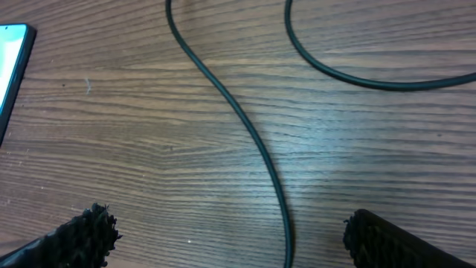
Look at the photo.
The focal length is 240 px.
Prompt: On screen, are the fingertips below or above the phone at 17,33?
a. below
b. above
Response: a. below

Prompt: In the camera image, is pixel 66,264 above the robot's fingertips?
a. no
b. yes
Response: a. no

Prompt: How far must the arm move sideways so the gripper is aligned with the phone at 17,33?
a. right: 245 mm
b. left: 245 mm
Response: b. left: 245 mm

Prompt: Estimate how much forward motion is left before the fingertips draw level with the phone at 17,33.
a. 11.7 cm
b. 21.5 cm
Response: b. 21.5 cm

